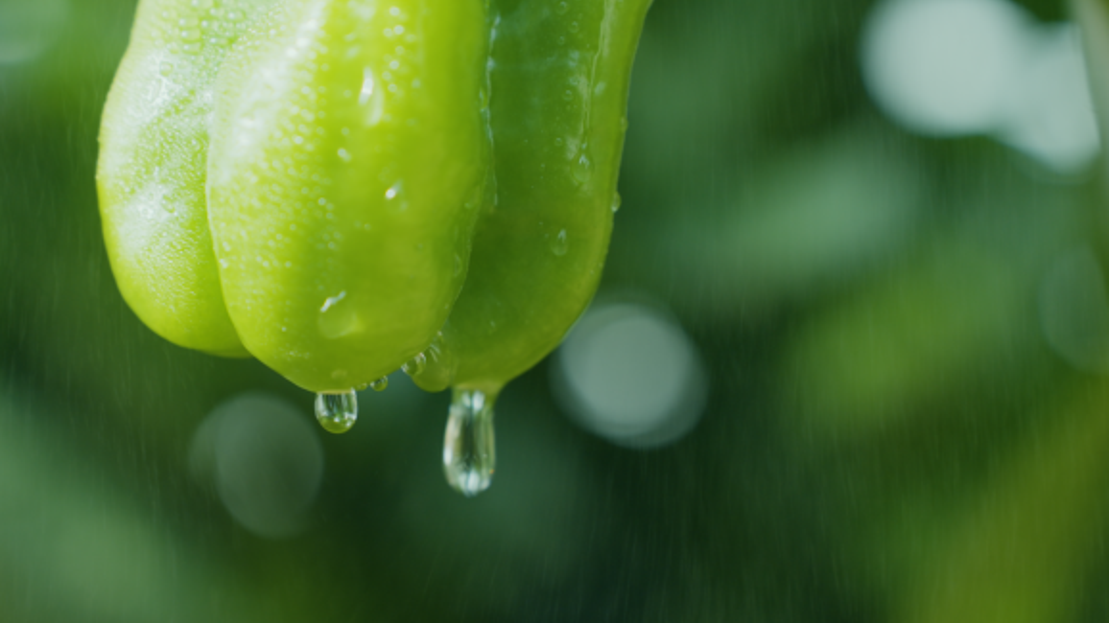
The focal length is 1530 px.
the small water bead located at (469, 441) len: 0.011 m
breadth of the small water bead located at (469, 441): 0.005 m
